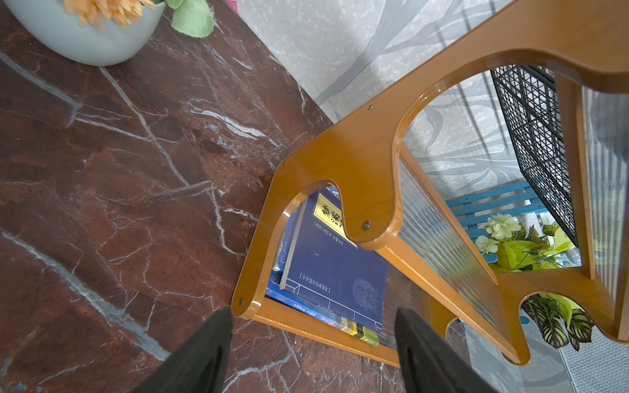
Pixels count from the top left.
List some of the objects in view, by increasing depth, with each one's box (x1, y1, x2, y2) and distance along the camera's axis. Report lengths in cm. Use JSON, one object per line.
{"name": "white flower pot", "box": [4, 0, 165, 66], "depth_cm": 15.6}
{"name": "dark blue book", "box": [280, 188, 388, 332], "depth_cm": 25.9}
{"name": "white artificial flower", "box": [478, 214, 520, 240], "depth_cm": 47.0}
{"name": "green leafy plant", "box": [476, 215, 594, 351], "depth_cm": 47.0}
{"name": "white artificial flower", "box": [475, 235, 498, 253], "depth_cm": 49.2}
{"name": "blue wooden planter", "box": [447, 181, 548, 263], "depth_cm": 62.3}

